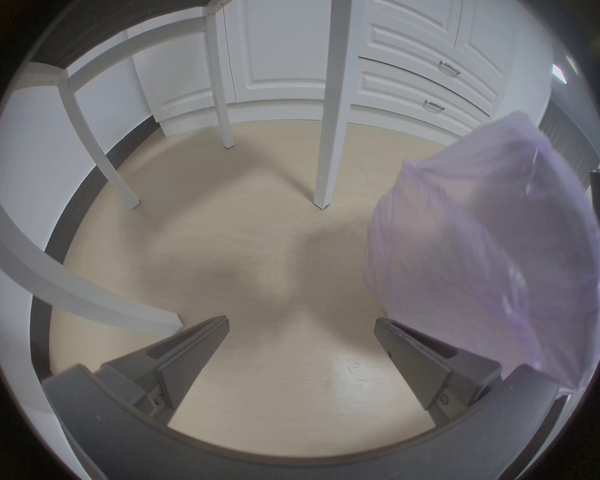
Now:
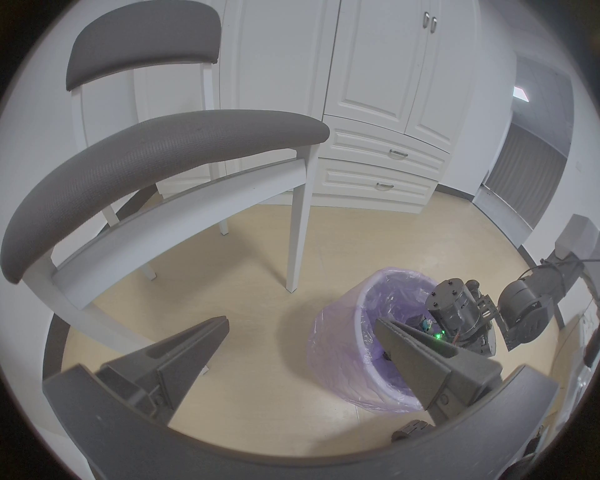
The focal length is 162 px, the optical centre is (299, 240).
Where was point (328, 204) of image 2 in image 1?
[364, 121]
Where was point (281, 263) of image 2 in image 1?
[306, 173]
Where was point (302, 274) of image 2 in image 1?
[338, 187]
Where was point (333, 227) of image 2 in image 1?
[373, 143]
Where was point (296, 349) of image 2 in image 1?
[331, 297]
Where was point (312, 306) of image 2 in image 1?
[356, 229]
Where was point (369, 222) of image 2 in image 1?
[417, 146]
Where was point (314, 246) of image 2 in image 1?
[352, 158]
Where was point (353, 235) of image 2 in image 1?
[400, 154]
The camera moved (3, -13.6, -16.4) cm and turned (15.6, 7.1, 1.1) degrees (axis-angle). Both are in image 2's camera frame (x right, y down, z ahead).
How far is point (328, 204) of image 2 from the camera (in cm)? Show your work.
In image 1: (364, 121)
Lens distortion: too large to triangulate
Depth by eye ≈ 86.5 cm
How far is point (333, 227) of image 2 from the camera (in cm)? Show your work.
In image 1: (373, 143)
Lens distortion: too large to triangulate
Depth by eye ≈ 74.6 cm
